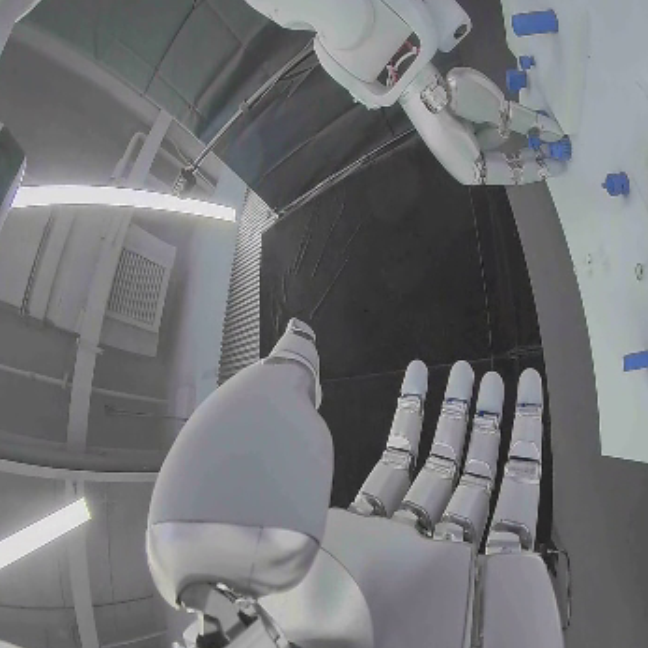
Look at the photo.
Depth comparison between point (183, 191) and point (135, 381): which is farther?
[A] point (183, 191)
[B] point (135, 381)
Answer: [B] point (135, 381)
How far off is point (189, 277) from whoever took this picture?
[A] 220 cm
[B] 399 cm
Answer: [A] 220 cm
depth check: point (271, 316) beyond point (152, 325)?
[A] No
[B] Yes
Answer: [A] No
